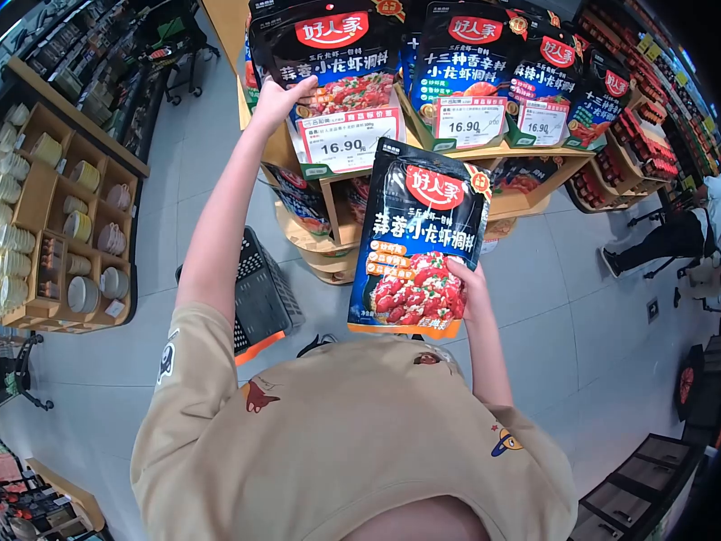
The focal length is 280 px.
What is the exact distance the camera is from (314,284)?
149.9 centimetres

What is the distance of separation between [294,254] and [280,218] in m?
0.76

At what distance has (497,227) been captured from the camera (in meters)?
1.10

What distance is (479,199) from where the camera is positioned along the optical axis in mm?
373

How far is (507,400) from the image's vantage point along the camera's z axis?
1.195ft

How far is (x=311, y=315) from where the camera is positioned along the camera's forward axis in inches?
57.21

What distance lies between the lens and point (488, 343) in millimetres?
373

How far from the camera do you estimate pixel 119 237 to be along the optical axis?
4.587ft

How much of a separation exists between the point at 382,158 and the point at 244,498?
38.2 centimetres

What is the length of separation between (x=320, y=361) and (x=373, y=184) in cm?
26.4

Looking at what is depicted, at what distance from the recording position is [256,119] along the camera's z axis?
0.30m

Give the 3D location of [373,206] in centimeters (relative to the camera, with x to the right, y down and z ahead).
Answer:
(1.7, -8.2, 35.0)

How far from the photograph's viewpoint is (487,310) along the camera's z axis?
367mm

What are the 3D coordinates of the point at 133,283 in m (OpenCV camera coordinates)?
(-1.590, 0.076, 1.474)

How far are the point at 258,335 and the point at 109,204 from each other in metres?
1.59

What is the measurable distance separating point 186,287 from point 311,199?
461 mm

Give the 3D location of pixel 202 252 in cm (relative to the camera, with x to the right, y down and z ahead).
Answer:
(-17.9, -2.2, 27.8)

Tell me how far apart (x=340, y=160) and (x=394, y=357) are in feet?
1.04
